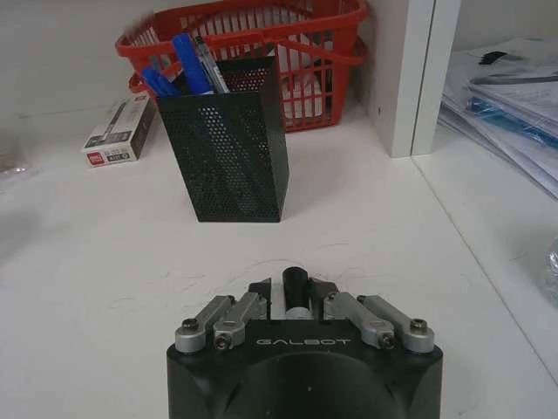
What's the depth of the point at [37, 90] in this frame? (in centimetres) ~50.2 cm
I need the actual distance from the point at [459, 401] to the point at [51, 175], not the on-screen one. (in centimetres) ~42.3 cm
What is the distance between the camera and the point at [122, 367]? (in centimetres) ~20.1 cm
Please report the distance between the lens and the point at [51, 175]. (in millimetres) ~379 mm
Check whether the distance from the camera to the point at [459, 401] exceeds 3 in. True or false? True
